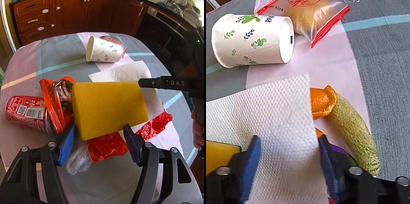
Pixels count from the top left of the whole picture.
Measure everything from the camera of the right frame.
What depth would a depth sensor at the camera report for the paper towel at (265, 130)? In centimeters, please. No need to be exact.

13

What depth would a depth sensor at the camera report for the surface at (378, 107)? In centimeters, please. No need to be exact.

15

What depth would a depth sensor at the camera report for the surface at (358, 2)? In centimeters, please. No need to be exact.

20

What depth would a depth sensor at the camera report for the surface at (219, 136)? In centimeters, please. No need to be exact.

14

What depth would a depth sensor at the camera report for the surface at (250, 54)? In centimeters, please. No need to be exact.

16

What depth would a depth sensor at the camera report for the surface at (320, 130)? In centimeters, please. No need to be exact.

16

